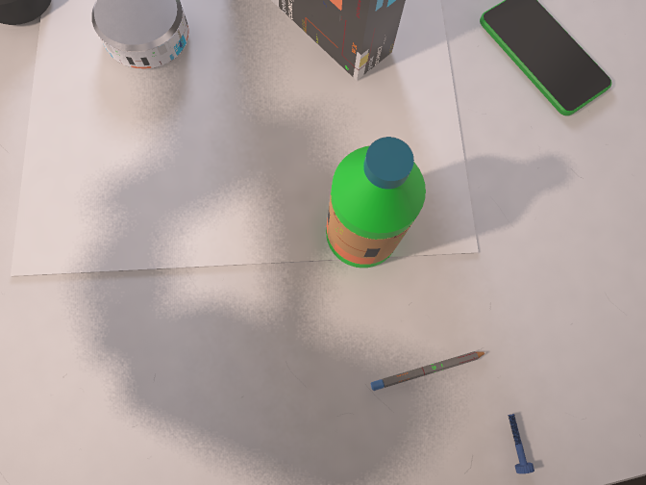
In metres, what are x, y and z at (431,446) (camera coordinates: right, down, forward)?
(0.091, 0.171, 0.403)

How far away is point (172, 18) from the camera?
464mm

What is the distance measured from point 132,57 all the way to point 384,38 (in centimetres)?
24.1

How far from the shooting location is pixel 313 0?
0.45 m

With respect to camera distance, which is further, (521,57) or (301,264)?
(521,57)

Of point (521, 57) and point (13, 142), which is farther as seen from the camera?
point (521, 57)

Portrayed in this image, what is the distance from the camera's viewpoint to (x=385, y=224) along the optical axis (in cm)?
33.0

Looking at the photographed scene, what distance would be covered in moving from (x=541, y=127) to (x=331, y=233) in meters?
0.26

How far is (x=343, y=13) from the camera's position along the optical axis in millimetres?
429

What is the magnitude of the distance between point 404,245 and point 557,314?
0.15m

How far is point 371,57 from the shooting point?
1.556ft

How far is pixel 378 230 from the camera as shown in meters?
0.33

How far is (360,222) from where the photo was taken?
332 mm

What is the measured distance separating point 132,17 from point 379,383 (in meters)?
0.41

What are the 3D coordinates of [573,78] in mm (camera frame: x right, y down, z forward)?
(261, -170, 496)

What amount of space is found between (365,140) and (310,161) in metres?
0.06

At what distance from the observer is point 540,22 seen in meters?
0.51

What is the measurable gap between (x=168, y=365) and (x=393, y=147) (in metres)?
0.27

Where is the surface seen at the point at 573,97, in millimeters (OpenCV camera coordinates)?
(257, -149, 490)

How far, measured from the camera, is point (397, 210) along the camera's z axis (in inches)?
12.78
